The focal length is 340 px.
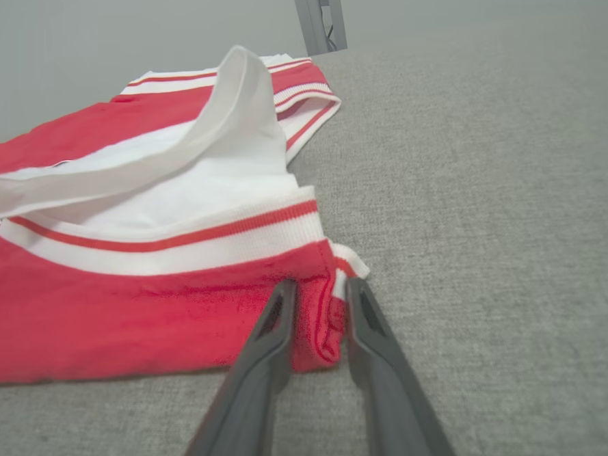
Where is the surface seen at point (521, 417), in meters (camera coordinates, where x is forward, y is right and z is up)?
(0.071, 0.049, -0.043)

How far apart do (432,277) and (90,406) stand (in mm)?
111

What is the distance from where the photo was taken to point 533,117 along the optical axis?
0.470ft

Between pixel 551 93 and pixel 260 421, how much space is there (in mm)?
182

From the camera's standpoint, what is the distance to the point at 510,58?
0.192m

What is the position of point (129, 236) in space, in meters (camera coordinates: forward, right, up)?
(0.120, -0.061, -0.003)

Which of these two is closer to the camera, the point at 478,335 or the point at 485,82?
the point at 478,335

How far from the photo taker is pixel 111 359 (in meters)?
0.101

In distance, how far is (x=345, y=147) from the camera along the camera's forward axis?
0.160m

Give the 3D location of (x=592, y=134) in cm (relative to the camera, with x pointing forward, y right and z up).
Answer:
(12.7, 11.1, 3.6)

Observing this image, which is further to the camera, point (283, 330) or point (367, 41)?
point (367, 41)

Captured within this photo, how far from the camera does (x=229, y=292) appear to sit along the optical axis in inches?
4.20

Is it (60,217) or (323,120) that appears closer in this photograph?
(60,217)

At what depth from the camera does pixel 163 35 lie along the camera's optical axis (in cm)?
59.3

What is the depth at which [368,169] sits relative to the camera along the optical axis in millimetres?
143

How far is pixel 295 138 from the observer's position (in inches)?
6.67

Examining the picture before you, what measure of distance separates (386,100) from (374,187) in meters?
0.074

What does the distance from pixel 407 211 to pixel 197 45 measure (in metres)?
0.604

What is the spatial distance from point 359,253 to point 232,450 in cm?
7.2

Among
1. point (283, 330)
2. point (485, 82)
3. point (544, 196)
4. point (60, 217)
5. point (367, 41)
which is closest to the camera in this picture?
point (283, 330)

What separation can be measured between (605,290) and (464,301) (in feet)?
0.120

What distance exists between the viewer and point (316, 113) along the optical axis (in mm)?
187

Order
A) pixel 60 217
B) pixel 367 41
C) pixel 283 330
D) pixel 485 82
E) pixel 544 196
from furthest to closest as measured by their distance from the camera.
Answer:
pixel 367 41 > pixel 485 82 > pixel 60 217 > pixel 544 196 > pixel 283 330
